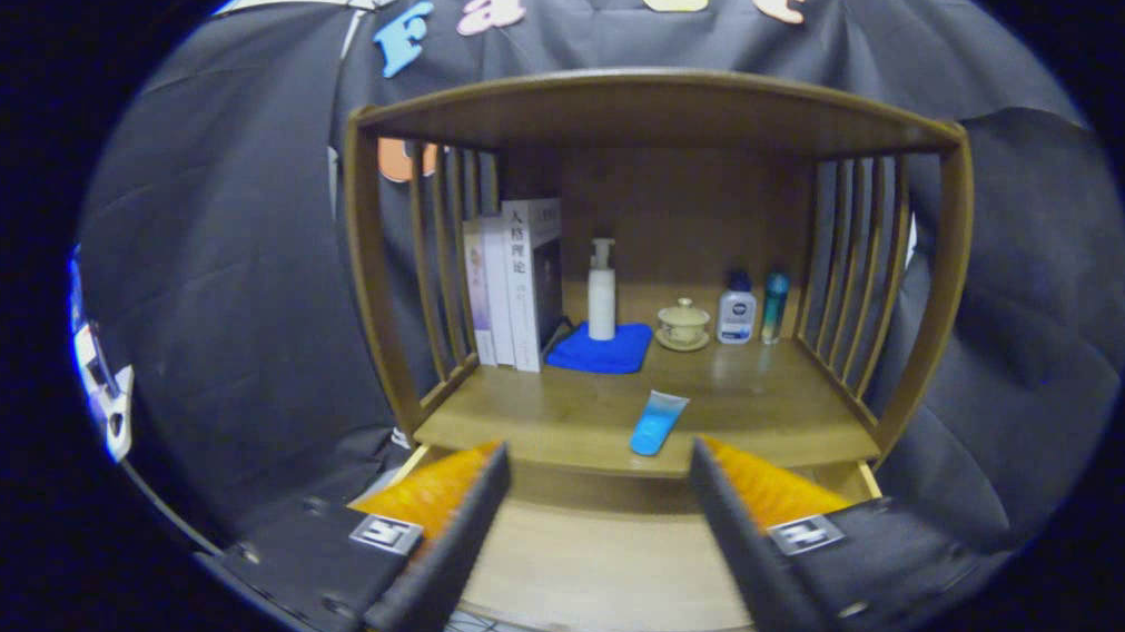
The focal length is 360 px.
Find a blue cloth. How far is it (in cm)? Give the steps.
Pixel: (614, 356)
Endpoints: (555, 346), (647, 349)
Size in pixels = sqrt((647 - 555)^2 + (349 - 346)^2) = 92 px
Physical size ≈ 14.2 cm
Depth = focal length * physical size / size in pixels = 360 * 14.2 / 92 = 55.6 cm
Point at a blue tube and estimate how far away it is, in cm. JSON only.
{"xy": [664, 406], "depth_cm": 39.6}
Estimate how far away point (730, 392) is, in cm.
44.9
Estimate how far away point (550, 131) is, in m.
0.38
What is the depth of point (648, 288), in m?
0.61
